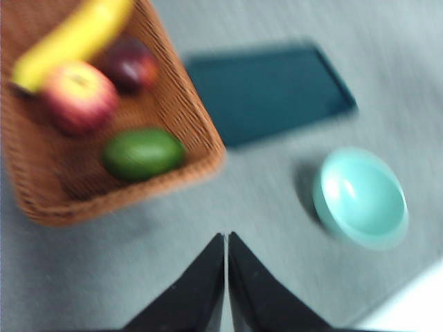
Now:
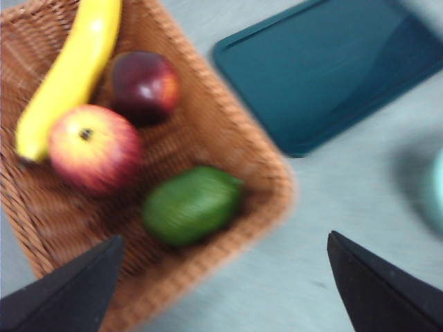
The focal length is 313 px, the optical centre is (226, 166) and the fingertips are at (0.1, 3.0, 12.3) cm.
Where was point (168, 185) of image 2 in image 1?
[131, 133]
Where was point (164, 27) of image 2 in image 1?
[156, 30]
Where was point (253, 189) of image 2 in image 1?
[193, 154]
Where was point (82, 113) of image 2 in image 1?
[79, 64]
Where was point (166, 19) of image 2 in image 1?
[159, 26]
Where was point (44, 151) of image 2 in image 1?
[37, 83]
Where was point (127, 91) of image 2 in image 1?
[116, 63]
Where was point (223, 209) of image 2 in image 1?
[168, 158]
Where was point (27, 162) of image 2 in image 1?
[17, 90]
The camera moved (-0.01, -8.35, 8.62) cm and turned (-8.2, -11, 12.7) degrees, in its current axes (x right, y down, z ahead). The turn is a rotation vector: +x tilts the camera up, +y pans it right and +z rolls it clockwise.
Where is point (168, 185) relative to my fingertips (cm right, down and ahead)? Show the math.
Match in image 1: (131, 133)
Lens distortion: small
Corrected for the turn = (131, 133) rotated by (8.2, 11, -12.7) degrees = (182, 104)
Shift in y = 104 − 185 = -81 px
Pixels from centre = 104 − 166 = -62 px
Depth = (focal length × move down − pixels from centre × move ahead) ÷ shift = (313 × (-8.35) − (-62) × 8.62) ÷ (-81) = (-2613.55 − (-534.44)) ÷ (-81) = -2079.11 ÷ (-81) = 25.7 cm
Right of the camera = (x − centre x) × depth ÷ focal length = (168 − 226) × 25.7 ÷ 313 = -4.8 cm
Down from the camera = (y − centre y) × depth ÷ focal length = (185 − 166) × 25.7 ÷ 313 = 1.6 cm
From the fingertips = (right, down, depth) − fingertips = (-4.8, 1.6, 25.7) − (0.1, 3.0, 12.3) = (-4.9, -1.4, 13.4) cm
Between the fingers? no
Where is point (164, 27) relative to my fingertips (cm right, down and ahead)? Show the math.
Match in image 1: (156, 30)
Lens distortion: small
Corrected for the turn = (156, 30) rotated by (8.2, 11, -12.7) degrees = (180, -8)
Shift in y = -8 − 27 = -35 px
Pixels from centre = -8 − 166 = -174 px
Depth = (focal length × move down − pixels from centre × move ahead) ÷ shift = (313 × (-8.35) − (-174) × 8.62) ÷ (-35) = (-2613.55 − (-1499.88)) ÷ (-35) = -1113.67 ÷ (-35) = 31.8 cm
Right of the camera = (x − centre x) × depth ÷ focal length = (164 − 226) × 31.8 ÷ 313 = -6.3 cm
Down from the camera = (y − centre y) × depth ÷ focal length = (27 − 166) × 31.8 ÷ 313 = -14.1 cm
From the fingertips = (right, down, depth) − fingertips = (-6.3, -14.1, 31.8) − (0.1, 3.0, 12.3) = (-6.4, -17.1, 19.5) cm
Between the fingers? no
